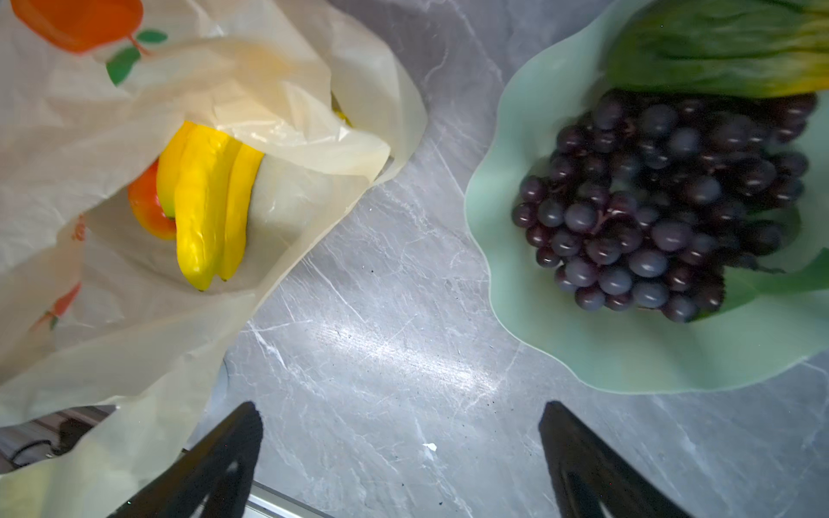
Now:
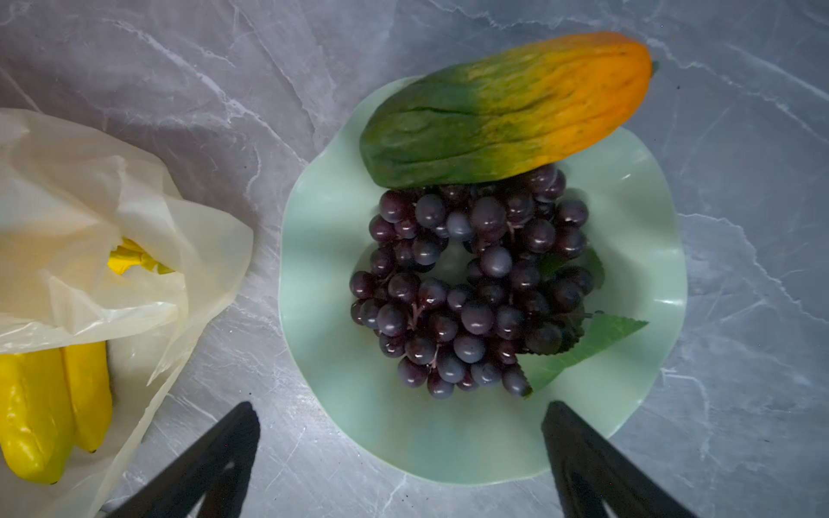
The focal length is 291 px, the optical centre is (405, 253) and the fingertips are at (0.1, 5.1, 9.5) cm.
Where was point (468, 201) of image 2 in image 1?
[702, 120]
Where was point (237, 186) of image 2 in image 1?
[417, 72]
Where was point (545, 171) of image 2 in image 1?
[808, 104]
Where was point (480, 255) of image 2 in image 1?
[677, 184]
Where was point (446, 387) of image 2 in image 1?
[597, 299]
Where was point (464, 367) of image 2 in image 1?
[631, 282]
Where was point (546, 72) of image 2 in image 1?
out of view
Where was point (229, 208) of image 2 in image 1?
[416, 87]
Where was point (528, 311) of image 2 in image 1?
[719, 244]
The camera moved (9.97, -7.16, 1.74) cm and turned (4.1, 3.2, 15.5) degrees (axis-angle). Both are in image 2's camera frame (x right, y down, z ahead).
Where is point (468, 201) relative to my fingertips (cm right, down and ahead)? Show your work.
In image 1: (702, 120)
Lens distortion: small
Without the rotation = (702, 120) rotated by (-4.1, -3.2, -15.5) degrees = (622, 85)
Parallax in x = 622 - 468 = 154 px
Pixels from centre = 622 - 405 = 217 px
Depth = (focal length · move right - pixels from centre · move ahead) / parallax = (291 · 9.97 - 217 · 1.74) / 154 = (2901.27 - 377.58) / 154 = 2523.69 / 154 = 16.4 cm
Right of the camera ≈ 3.5 cm
Down from the camera ≈ -2.7 cm
From the fingertips = (right, down, depth) - fingertips = (3.5, -2.7, 16.4) - (0.1, 5.1, 9.5) = (3.4, -7.8, 6.9) cm
Between the fingers? no
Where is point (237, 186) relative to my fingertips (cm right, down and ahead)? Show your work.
In image 1: (417, 72)
Lens distortion: small
Without the rotation = (417, 72) rotated by (-4.1, -3.2, -15.5) degrees = (356, 104)
Parallax in x = 356 - 237 = 119 px
Pixels from centre = 356 - 405 = -49 px
Depth = (focal length · move right - pixels from centre · move ahead) / parallax = (291 · 9.97 - (-49) · 1.74) / 119 = (2901.27 - (-85.26)) / 119 = 2986.53 / 119 = 25.1 cm
Right of the camera ≈ -14.5 cm
Down from the camera ≈ -5.4 cm
From the fingertips = (right, down, depth) - fingertips = (-14.5, -5.4, 25.1) - (0.1, 5.1, 9.5) = (-14.6, -10.5, 15.6) cm
Between the fingers? no
